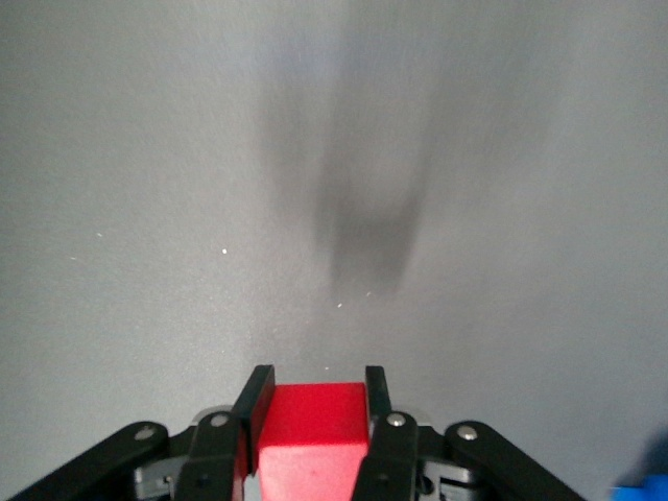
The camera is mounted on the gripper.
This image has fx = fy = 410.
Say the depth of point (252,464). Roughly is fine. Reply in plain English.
The camera sees point (252,464) at a depth of 126 mm.
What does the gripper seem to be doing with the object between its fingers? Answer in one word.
Grasping
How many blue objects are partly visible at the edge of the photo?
One
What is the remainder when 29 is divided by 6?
The remainder is 5
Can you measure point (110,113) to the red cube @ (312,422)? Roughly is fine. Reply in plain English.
distance from point (110,113) to the red cube @ (312,422) is roughly 167 mm
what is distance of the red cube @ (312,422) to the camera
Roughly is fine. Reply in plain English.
From the look of it, the red cube @ (312,422) is 135 mm from the camera.
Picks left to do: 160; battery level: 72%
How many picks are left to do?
There are 160 picks left to do.
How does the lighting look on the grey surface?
The light is soft and uneven, with blurry shadows on the grey surface.
